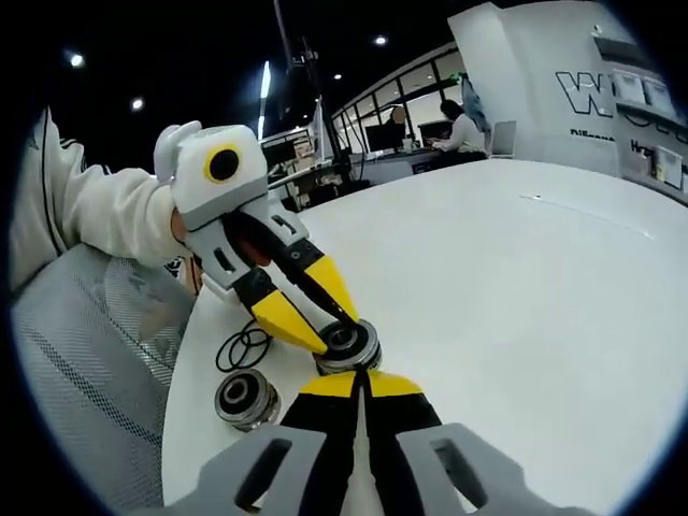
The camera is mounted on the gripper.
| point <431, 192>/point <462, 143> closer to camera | Point <431, 192>. |
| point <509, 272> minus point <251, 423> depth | 0.071 meters. |
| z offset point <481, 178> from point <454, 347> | 0.386 meters. |
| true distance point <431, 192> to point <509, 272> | 0.340 meters. |
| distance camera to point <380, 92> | 3.830 meters. |
